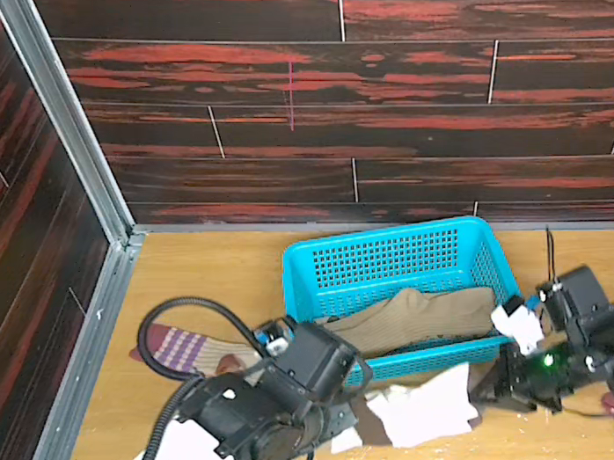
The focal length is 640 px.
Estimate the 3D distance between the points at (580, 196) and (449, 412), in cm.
56.8
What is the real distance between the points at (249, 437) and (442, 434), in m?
0.382
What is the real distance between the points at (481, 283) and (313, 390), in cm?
54.7
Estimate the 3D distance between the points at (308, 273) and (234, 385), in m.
0.551
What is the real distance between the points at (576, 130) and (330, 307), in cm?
50.8
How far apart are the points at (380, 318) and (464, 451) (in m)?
0.251
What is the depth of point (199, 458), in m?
0.493
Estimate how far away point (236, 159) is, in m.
1.116
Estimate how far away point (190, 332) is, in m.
1.062
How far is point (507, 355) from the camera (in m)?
0.744
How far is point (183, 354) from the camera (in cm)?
104.6
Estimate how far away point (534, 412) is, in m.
0.776
